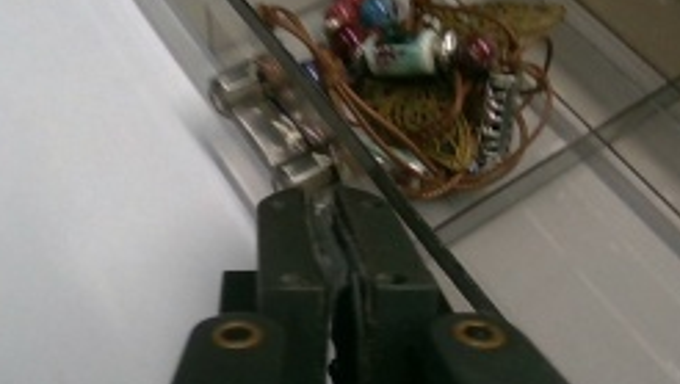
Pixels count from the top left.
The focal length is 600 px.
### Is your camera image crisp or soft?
The image is rather soft and blurry, with little fine detail.

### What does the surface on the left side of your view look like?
It is a plain, pale white or light grey surface.

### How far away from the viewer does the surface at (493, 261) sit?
13.4 centimetres

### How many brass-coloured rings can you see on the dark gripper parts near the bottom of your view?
There are two brass-coloured rings, one on each side.

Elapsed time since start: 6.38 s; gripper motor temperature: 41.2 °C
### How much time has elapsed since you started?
6.38 s have elapsed since the start.

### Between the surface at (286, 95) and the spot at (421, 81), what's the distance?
3.3 centimetres

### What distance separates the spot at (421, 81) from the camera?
13.8 centimetres

